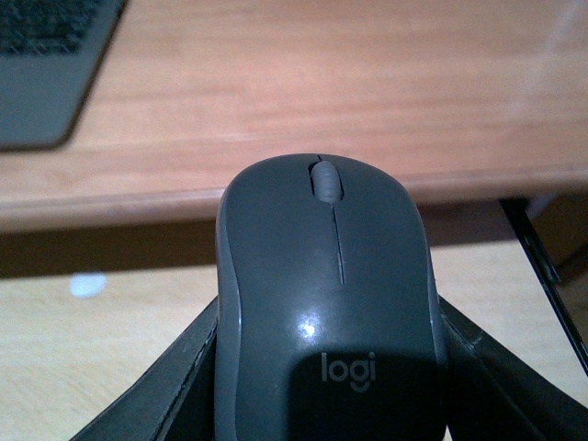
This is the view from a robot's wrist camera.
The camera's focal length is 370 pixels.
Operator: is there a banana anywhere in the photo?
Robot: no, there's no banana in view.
Operator: Which one is more distant from the lens: the point at <227, 213> or the point at <118, 356>?
Robot: The point at <118, 356>.
Operator: The point at <184, 367> — depth?
Robot: 70 millimetres.
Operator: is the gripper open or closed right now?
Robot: it looks partly open, with its fingers on either side of the dark object up close.
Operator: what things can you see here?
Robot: a dark computer mouse with a logi logo, part of a laptop or keyboard, a wooden desk, a black cable or rod, and the gripper's dark fingers.
